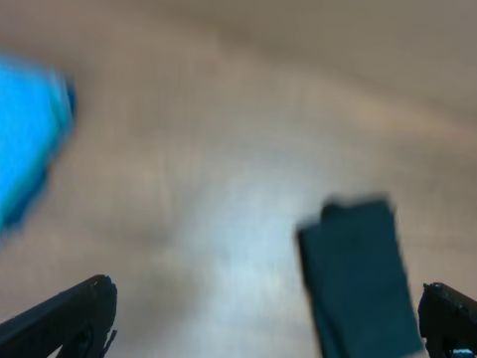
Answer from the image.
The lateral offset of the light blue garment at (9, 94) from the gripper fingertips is 0.308 m to the left.
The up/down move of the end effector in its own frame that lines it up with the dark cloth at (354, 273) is 0.275 m down.
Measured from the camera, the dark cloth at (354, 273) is 0.494 m away.
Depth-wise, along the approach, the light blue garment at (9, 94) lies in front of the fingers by 0.311 m.
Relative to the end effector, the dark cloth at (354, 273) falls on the right.
